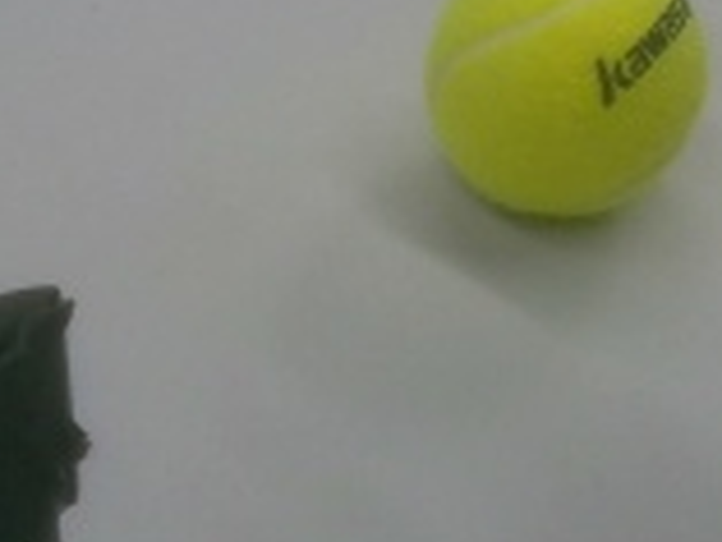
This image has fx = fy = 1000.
1. Depth reading at the ball located at (567, 75), in cm?
21.6 cm
2. what is distance between the ball located at (567, 75) and pixel (223, 29)
(Unit: cm)
13.3 cm
3. What's the as-the-crow-flies distance from pixel (429, 479) to pixel (195, 62), in cm?
15.3 cm
